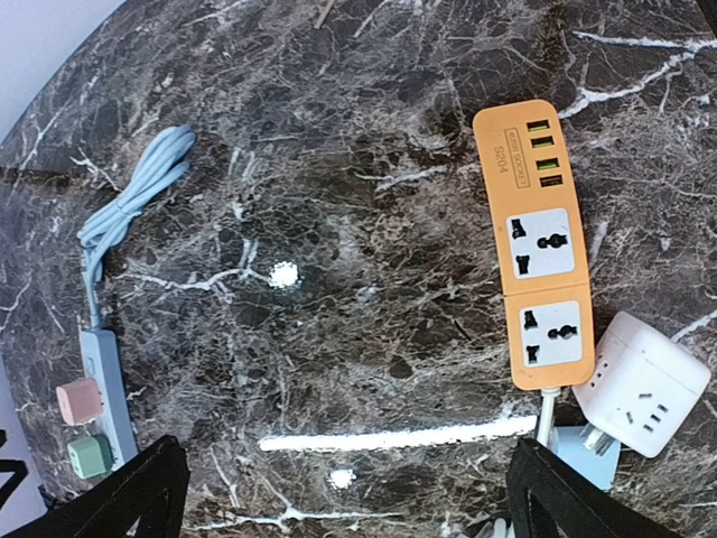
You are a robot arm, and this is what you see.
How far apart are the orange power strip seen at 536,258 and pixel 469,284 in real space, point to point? 0.052 meters
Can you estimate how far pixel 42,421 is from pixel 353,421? 0.608 meters
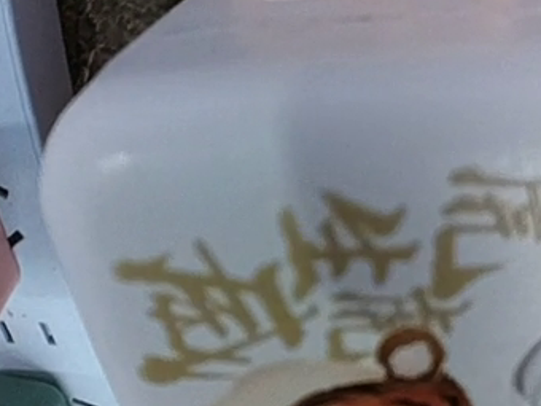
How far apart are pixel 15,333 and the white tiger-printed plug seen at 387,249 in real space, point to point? 0.123 meters
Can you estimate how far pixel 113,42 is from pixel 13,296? 0.065 meters
